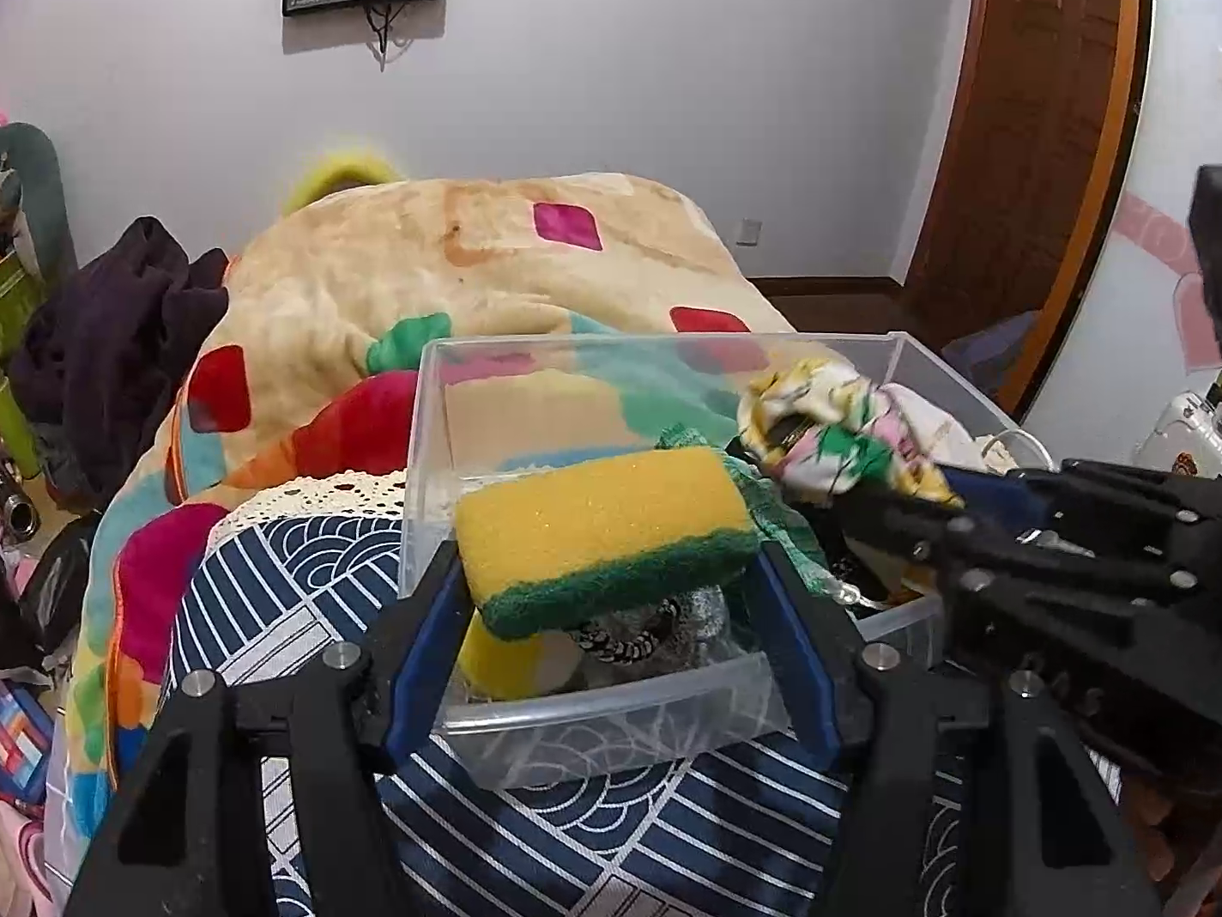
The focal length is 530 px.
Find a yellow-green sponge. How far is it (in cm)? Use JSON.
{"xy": [562, 547], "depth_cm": 10.1}
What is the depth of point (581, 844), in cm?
12.0
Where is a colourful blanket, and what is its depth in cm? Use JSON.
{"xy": [300, 385], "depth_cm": 44.7}
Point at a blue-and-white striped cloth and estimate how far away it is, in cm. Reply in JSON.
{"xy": [686, 869], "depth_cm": 11.5}
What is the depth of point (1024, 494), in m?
0.118
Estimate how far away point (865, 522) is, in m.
0.135
